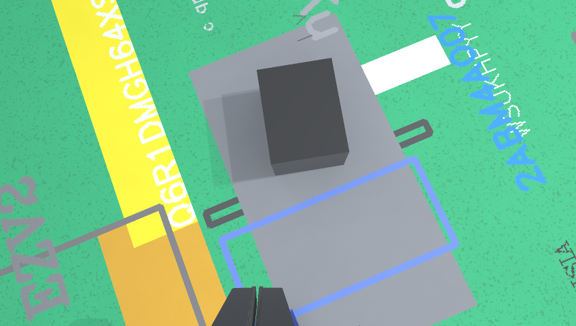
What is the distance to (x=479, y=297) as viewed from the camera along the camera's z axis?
0.241m

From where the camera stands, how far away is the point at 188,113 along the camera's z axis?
0.884 ft

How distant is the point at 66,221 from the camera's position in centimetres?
25.9

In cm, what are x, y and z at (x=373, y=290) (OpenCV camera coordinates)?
(4.8, 7.1, 24.4)

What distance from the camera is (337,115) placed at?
0.230m

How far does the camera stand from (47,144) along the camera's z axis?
0.269m

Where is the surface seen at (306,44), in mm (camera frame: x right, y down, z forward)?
(11, -74, 275)

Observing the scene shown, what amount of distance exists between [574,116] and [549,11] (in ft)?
0.226

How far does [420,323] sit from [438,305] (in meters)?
0.014

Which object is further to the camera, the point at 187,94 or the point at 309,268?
the point at 187,94

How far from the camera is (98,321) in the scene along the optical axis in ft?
0.809

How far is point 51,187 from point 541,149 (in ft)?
0.955

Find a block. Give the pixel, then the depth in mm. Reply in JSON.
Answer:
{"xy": [303, 117], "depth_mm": 230}

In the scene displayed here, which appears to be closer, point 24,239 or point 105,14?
point 24,239

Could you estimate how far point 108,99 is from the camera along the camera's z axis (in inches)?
10.76

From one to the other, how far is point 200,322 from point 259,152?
0.335 ft

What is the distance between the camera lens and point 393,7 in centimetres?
27.8

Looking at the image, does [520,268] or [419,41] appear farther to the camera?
[419,41]
